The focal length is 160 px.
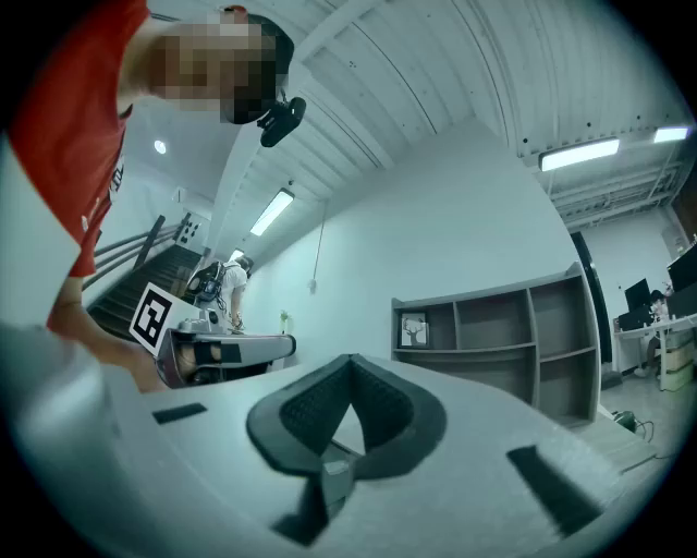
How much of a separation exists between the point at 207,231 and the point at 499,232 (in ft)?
16.071

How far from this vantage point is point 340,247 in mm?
1614

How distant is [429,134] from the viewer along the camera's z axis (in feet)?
4.067

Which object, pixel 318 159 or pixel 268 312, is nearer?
pixel 318 159

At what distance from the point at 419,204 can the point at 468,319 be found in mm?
869

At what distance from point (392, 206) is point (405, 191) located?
0.175 m

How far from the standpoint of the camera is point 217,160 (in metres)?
1.796

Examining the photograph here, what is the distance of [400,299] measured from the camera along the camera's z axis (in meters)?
0.988

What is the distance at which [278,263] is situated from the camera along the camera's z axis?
2705mm

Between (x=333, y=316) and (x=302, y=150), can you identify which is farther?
(x=302, y=150)

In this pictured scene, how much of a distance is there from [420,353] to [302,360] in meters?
1.116

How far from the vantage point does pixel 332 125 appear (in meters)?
1.334

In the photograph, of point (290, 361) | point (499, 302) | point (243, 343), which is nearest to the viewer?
point (243, 343)

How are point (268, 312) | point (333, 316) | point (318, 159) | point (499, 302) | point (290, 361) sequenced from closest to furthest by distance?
point (499, 302) < point (333, 316) < point (290, 361) < point (318, 159) < point (268, 312)

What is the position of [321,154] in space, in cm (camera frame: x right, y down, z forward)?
(-32.0, -142.9, 166.6)

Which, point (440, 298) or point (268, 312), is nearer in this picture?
point (440, 298)

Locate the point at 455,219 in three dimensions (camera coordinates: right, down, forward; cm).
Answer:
(65.7, -34.7, 88.4)

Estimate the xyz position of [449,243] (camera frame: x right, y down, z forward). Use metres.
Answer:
(0.590, -0.190, 0.875)

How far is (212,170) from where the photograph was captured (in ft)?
6.334

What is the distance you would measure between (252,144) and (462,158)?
6.581 feet

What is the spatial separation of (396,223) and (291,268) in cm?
160.6

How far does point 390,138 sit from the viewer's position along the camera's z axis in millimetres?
1374

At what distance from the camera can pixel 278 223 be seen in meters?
2.835
